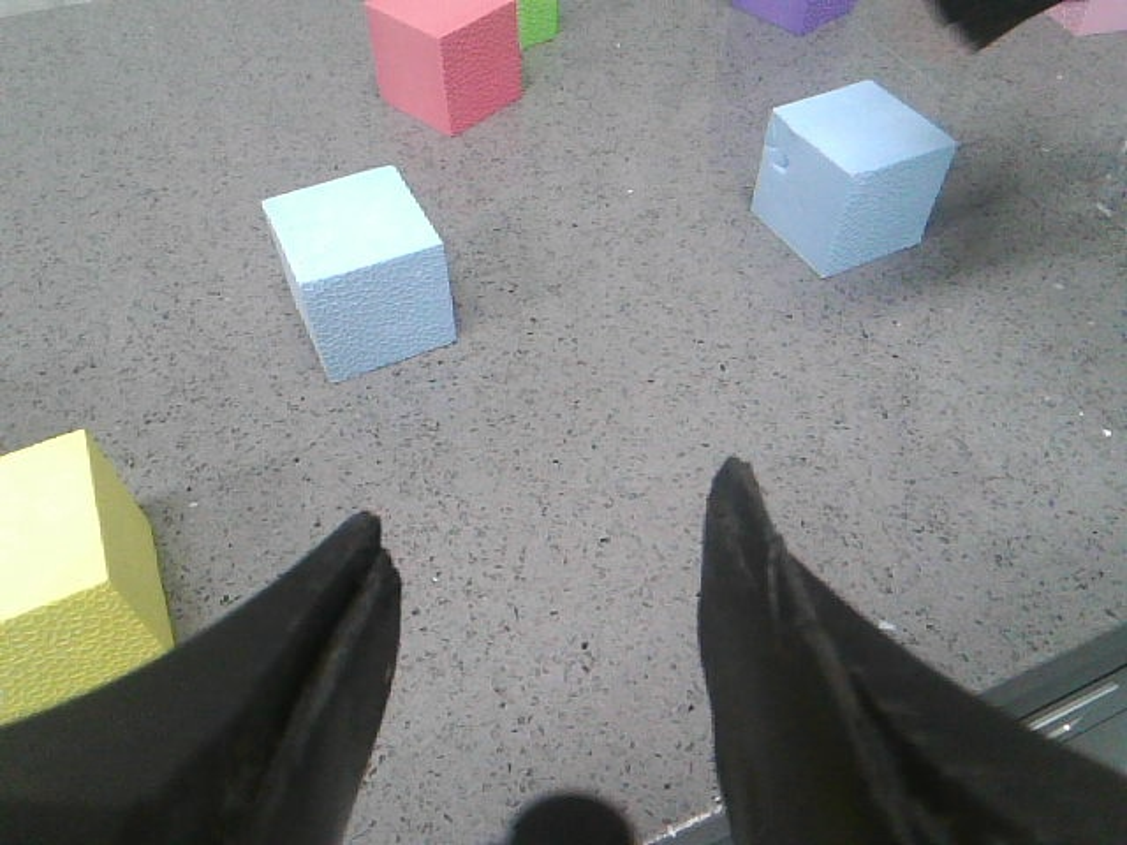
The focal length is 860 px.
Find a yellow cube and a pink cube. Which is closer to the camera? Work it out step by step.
Yellow cube: at (83, 611), depth ≈ 25.2 cm
Pink cube: at (448, 57), depth ≈ 46.5 cm
Comparison: 25.2 < 46.5
Closer to the camera: yellow cube
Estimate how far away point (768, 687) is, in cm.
9.5
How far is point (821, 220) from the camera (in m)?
0.40
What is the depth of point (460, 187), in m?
0.47
